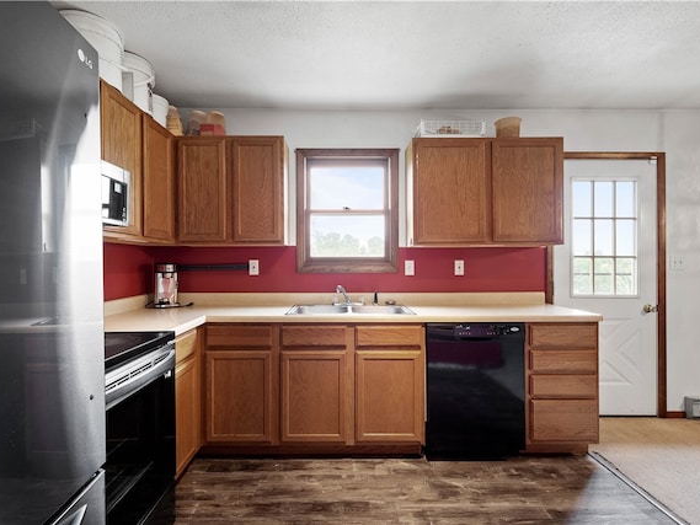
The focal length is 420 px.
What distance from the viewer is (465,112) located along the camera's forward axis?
3204 mm

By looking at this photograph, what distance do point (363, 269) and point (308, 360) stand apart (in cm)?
92

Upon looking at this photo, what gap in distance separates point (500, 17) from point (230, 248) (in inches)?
90.5

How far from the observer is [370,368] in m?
2.53

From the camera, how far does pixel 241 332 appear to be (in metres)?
2.55

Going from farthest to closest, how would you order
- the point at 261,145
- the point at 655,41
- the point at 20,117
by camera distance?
the point at 261,145, the point at 655,41, the point at 20,117

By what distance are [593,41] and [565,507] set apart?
2431 mm

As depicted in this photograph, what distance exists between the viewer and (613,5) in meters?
1.93

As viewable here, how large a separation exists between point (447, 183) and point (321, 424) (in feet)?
5.77

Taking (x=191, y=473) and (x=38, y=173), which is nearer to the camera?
(x=38, y=173)

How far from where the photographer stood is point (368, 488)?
221 cm

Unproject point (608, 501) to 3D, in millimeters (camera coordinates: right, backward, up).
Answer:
(1301, -2059, -1202)

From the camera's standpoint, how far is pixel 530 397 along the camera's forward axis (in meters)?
2.50

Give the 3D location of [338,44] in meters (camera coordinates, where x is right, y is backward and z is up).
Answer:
(-0.06, -2.29, 1.20)

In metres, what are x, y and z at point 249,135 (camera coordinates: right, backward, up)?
(-0.72, -2.99, 0.90)

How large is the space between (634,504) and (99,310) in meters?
2.50

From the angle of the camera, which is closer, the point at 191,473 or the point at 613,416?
the point at 191,473

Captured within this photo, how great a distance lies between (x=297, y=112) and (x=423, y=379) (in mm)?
2168

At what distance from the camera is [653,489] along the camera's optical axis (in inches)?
85.3

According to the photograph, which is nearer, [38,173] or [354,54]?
[38,173]

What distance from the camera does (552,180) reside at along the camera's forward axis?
2.79m

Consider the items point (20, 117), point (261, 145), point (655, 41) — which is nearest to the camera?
point (20, 117)

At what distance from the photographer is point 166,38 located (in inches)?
89.1
